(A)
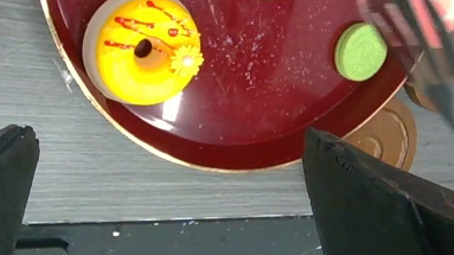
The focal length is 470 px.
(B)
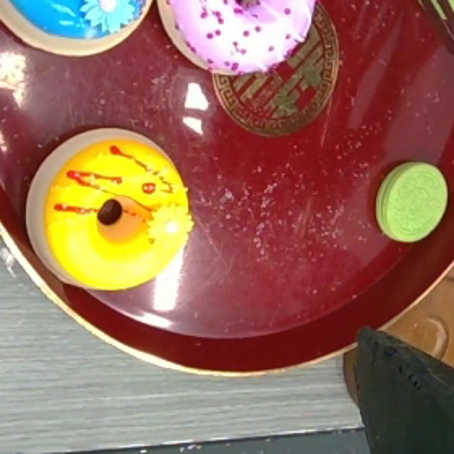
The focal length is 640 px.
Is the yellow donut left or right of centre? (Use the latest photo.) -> left
